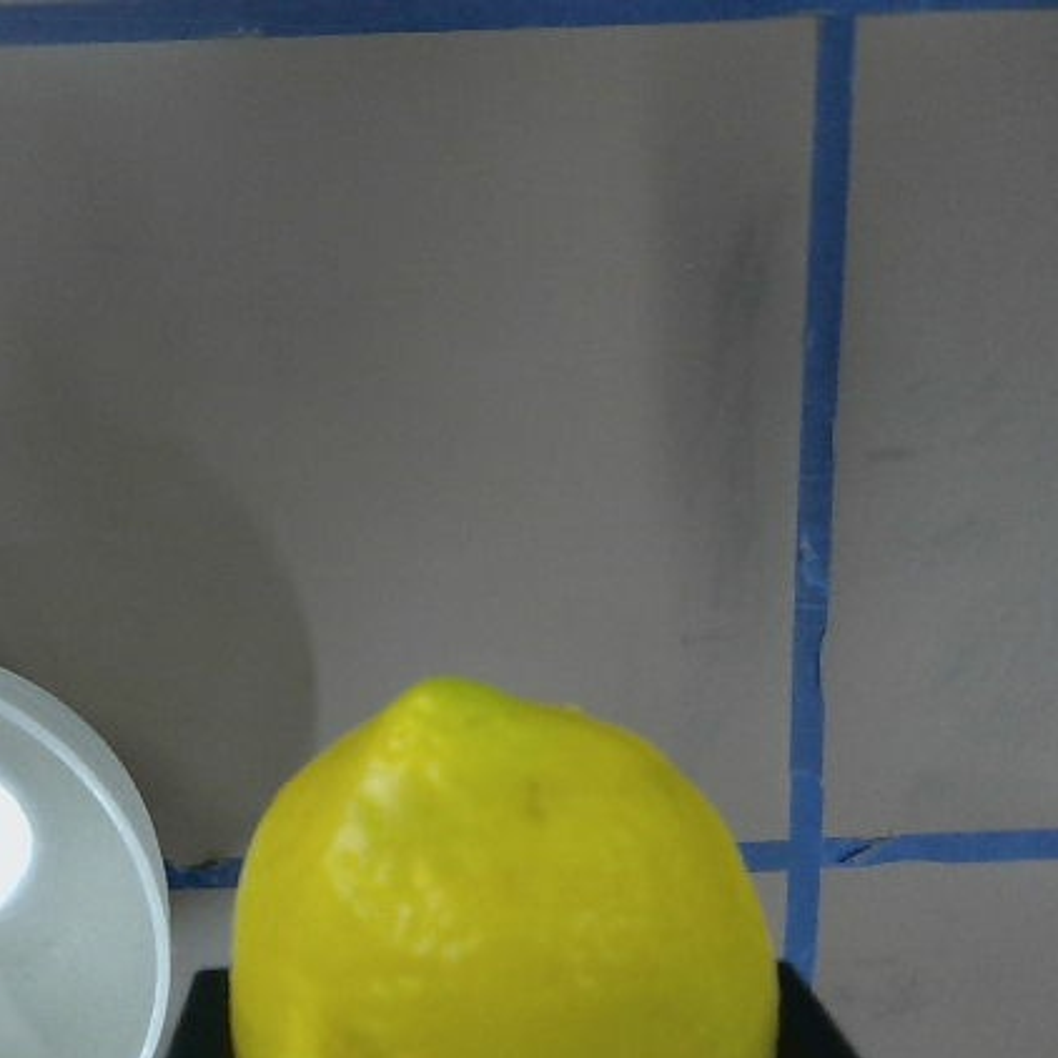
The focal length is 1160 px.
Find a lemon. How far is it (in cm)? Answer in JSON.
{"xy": [507, 971], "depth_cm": 13.1}
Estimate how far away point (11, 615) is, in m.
0.337
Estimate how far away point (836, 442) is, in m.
0.324
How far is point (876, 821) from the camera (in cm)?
35.2
